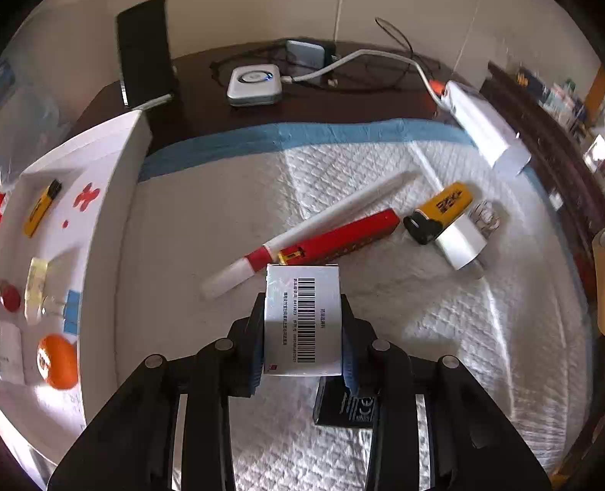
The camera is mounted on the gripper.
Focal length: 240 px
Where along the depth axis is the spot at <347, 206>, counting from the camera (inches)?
Somewhere near 6.2 inches.
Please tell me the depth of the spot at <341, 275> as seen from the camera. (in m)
Somewhere near 0.138 metres.
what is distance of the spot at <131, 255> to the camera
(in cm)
Close to 13.6 centimetres.
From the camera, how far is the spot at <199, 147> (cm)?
It's roughly 18.1 centimetres from the lens.
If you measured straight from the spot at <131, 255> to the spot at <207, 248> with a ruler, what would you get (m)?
I get 0.062 metres.
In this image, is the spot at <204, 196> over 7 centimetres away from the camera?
yes
